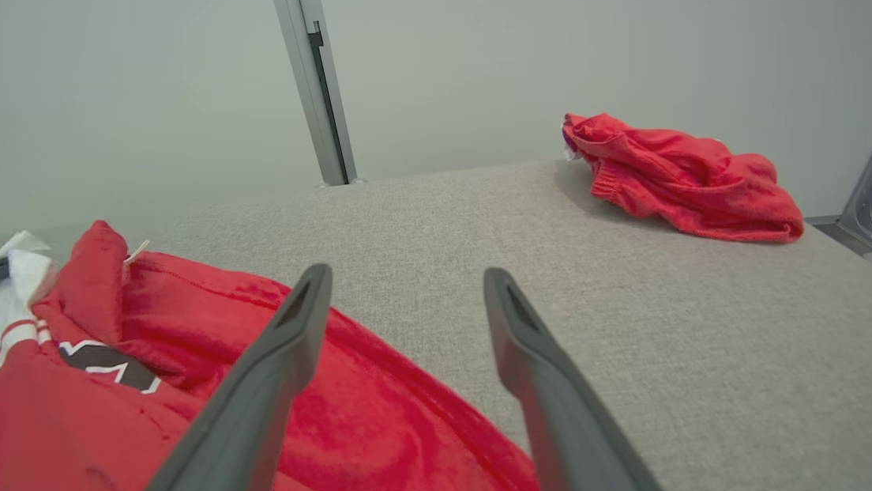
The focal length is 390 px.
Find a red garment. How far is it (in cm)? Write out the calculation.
Location: (668, 174)
Edge pixels: (672, 224), (693, 137)
Span in the image = sqrt((693 - 672)^2 + (224 - 137)^2) = 89 px
True span ≈ 6.3 cm
Distance = focal length * true span / span in the image = 390 * 6.3 / 89 = 27.6 cm
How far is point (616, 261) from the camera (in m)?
0.249
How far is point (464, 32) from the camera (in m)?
0.571
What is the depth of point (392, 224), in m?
0.317
